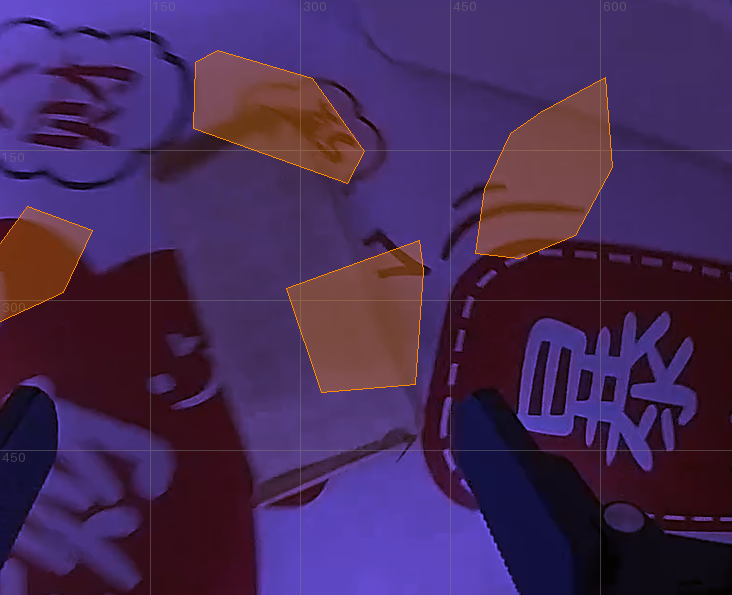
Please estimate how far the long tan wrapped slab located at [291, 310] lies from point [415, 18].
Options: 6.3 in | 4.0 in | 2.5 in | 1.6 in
4.0 in
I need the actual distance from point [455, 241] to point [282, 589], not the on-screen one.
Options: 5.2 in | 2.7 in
5.2 in
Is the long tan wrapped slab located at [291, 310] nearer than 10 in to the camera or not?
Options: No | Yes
Yes
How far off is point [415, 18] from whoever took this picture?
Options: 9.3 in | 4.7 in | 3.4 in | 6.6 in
6.6 in
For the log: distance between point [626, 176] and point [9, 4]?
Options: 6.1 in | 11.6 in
11.6 in
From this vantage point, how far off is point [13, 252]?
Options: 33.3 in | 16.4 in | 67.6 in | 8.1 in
8.1 in
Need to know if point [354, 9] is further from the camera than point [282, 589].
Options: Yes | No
Yes
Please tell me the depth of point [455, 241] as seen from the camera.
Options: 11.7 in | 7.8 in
7.8 in
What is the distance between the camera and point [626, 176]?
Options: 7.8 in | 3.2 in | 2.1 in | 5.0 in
7.8 in
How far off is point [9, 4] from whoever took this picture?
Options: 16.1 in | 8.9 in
8.9 in
